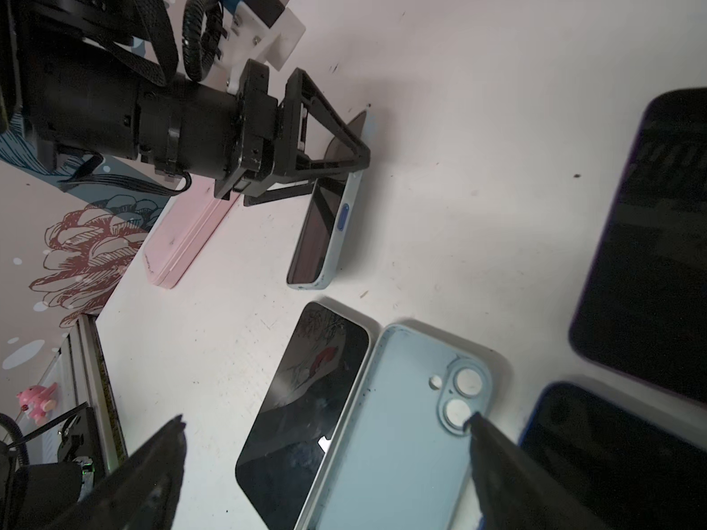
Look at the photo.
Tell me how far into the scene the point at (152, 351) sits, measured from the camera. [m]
0.365 meters.
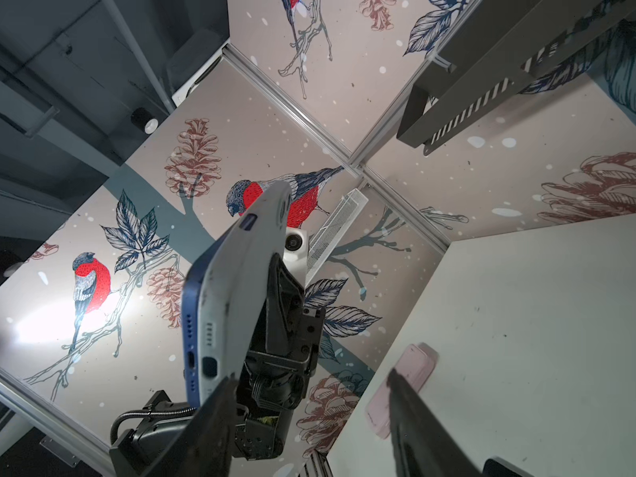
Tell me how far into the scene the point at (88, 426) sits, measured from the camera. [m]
0.686 meters.
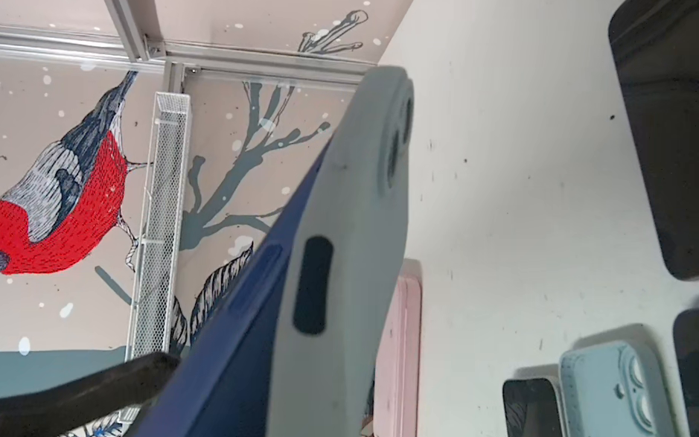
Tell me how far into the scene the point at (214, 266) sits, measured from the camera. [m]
0.827 meters.
